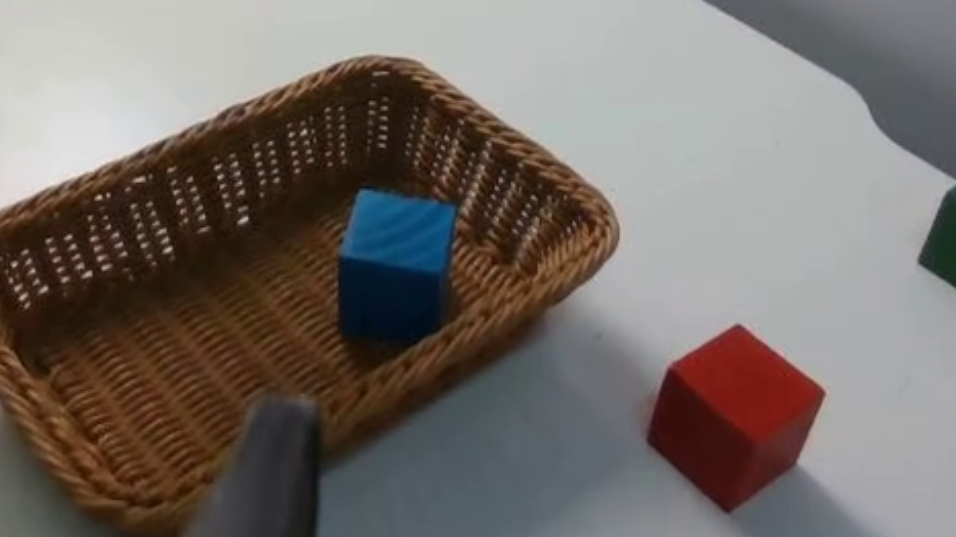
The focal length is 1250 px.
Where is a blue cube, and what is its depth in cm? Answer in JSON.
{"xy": [396, 253], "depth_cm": 58.4}
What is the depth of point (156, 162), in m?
0.633
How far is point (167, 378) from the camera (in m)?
0.597
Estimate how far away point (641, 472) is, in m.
0.571
